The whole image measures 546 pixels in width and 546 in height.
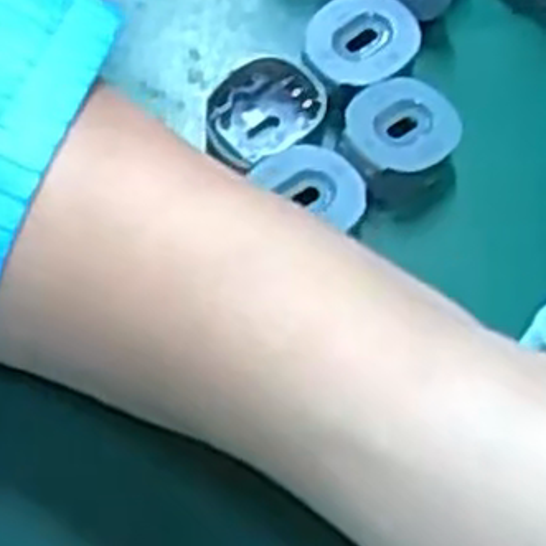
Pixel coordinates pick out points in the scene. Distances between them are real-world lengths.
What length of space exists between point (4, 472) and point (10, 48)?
0.089 m

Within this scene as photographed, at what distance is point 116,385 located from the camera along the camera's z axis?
0.221m

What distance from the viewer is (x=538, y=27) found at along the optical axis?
308 mm

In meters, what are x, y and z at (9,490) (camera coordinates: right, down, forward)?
(-0.054, 0.045, 0.247)

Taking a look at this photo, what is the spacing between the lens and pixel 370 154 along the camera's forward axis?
0.269 metres

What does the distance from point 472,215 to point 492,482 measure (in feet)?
0.402

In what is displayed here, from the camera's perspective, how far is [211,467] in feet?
0.817

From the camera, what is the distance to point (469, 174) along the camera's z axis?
0.952 ft

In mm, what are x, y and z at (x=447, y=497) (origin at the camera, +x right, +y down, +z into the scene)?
(26, 33, 176)

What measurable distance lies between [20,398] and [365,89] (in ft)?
0.343

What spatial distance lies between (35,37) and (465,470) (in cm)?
11.2

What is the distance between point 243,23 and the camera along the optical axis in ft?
0.977

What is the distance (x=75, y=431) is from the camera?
0.251 m

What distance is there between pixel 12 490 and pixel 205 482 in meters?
0.040

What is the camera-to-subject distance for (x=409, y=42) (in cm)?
28.1

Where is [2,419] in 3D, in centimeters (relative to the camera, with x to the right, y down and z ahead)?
(-5.6, 3.1, 25.1)

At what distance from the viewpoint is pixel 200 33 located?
0.297 metres
